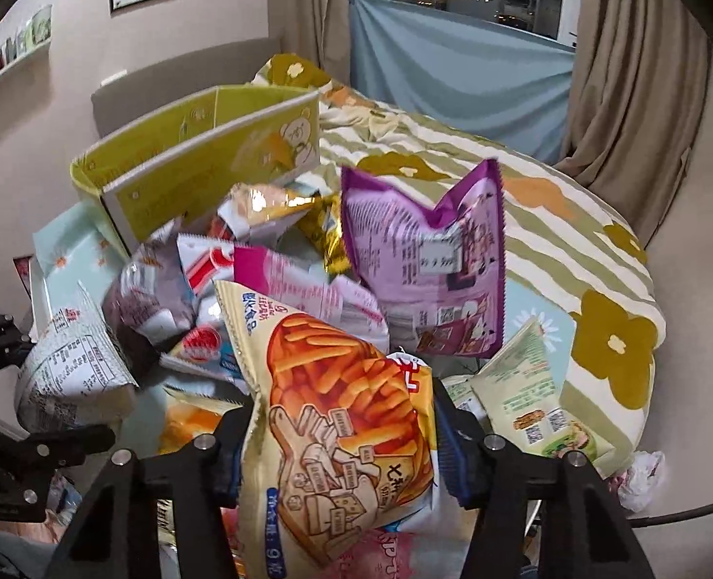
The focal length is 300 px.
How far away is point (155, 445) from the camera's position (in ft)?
0.54

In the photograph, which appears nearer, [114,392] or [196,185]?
[114,392]

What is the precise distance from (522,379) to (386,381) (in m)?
0.10

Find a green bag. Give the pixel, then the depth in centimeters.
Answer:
[532, 399], 13.0 centimeters

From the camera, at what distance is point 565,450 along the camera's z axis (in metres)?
0.11

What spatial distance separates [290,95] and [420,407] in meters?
0.43

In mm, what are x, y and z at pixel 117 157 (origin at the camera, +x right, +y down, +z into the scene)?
(-370, -216, 322)

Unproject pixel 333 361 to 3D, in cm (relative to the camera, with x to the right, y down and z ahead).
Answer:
(-0.7, 2.3, 9.5)

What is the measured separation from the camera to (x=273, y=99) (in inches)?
14.90

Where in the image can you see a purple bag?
(425, 268)

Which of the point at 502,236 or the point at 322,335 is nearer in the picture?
the point at 322,335

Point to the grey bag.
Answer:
[70,370]

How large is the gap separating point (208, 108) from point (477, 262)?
0.53 metres

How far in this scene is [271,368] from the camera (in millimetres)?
90

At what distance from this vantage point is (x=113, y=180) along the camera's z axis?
332 millimetres

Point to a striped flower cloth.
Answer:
(590,268)

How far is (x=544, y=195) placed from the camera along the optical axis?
74.4 cm

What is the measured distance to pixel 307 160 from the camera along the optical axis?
38.8 centimetres

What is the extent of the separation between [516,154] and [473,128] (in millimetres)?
504

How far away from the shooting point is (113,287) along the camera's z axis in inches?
7.04

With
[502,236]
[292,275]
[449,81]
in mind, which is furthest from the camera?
[449,81]
